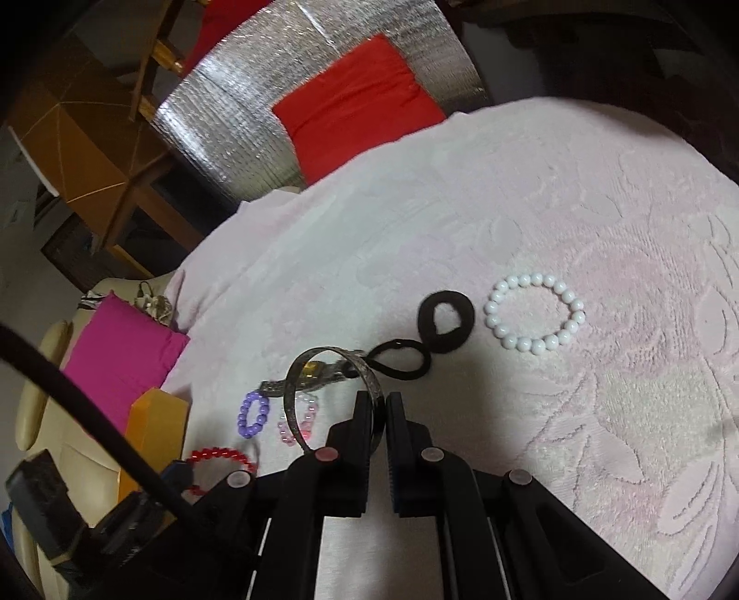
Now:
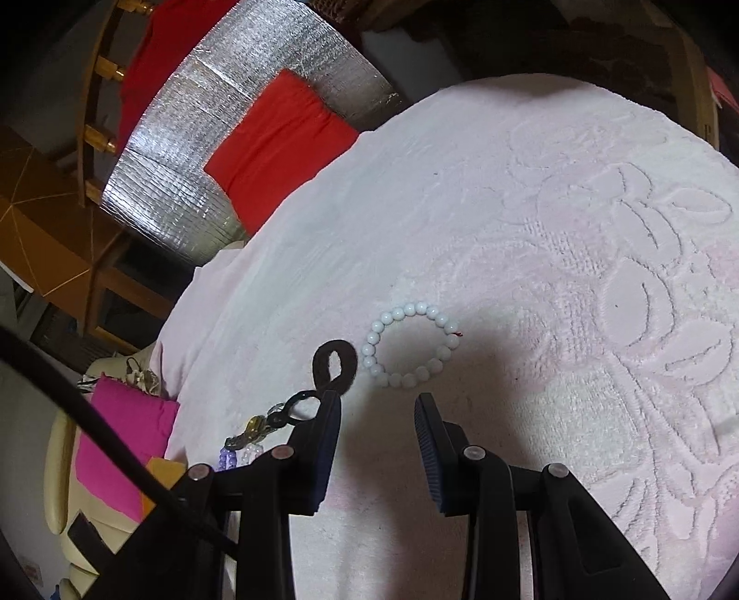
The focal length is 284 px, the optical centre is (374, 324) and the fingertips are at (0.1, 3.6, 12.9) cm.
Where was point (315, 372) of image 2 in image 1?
[422, 320]
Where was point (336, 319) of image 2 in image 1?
[443, 272]
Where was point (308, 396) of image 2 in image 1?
[404, 345]
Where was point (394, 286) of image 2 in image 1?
[515, 254]
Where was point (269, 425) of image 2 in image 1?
[339, 372]
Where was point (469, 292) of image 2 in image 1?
[591, 279]
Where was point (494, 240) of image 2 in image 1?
[614, 241]
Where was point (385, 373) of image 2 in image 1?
[512, 335]
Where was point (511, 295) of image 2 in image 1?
[628, 291]
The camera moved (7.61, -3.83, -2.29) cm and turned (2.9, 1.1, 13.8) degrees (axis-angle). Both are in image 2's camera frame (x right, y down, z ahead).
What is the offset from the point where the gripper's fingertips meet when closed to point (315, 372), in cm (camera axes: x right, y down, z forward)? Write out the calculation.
Match in image 1: (422, 320)
Lens distortion: small
Corrected for the turn = (422, 320) rotated by (-2.9, -1.1, -13.8) degrees = (416, 324)
Shift in x = 416 − 315 = 101 px
Pixels from centre = 416 − 374 = 42 px
Depth = (focal length × move right − pixels from centre × move ahead) ÷ shift = (284 × 7.61 − 42 × (-2.29)) ÷ 101 = (2161.24 − (-96.18)) ÷ 101 = 2257.42 ÷ 101 = 22.4 cm
Right of the camera = (x − centre x) × depth ÷ focal length = (315 − 374) × 22.4 ÷ 284 = -4.7 cm
Down from the camera = (y − centre y) × depth ÷ focal length = (372 − 324) × 22.4 ÷ 284 = 3.8 cm
From the fingertips = (right, down, depth) − fingertips = (-4.7, 3.8, 22.4) − (0.1, 3.6, 12.9) = (-4.8, 0.2, 9.5) cm
Is that point where the fingertips would close? no
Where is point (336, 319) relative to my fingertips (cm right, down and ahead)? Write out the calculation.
Match in image 1: (443, 272)
Lens distortion: small
Corrected for the turn = (443, 272) rotated by (-2.9, -1.1, -13.8) degrees = (424, 273)
Shift in x = 424 − 336 = 88 px
Pixels from centre = 424 − 374 = 50 px
Depth = (focal length × move right − pixels from centre × move ahead) ÷ shift = (284 × 7.61 − 50 × (-2.29)) ÷ 88 = (2161.24 − (-114.5)) ÷ 88 = 2275.74 ÷ 88 = 25.9 cm
Right of the camera = (x − centre x) × depth ÷ focal length = (336 − 374) × 25.9 ÷ 284 = -3.5 cm
Down from the camera = (y − centre y) × depth ÷ focal length = (319 − 324) × 25.9 ÷ 284 = -0.5 cm
From the fingertips = (right, down, depth) − fingertips = (-3.5, -0.5, 25.9) − (0.1, 3.6, 12.9) = (-3.6, -4.1, 13.0) cm
Is that point where the fingertips would close? no
